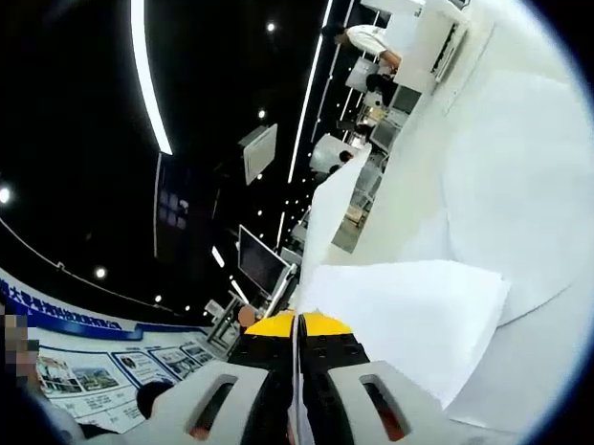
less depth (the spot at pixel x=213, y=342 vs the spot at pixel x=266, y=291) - The spot at pixel x=266, y=291
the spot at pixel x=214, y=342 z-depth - 4180 millimeters
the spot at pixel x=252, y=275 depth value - 899 millimeters
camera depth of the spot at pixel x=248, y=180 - 3536 millimeters
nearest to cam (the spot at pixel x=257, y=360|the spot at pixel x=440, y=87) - The spot at pixel x=257, y=360
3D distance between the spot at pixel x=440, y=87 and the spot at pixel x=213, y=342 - 5615 millimeters
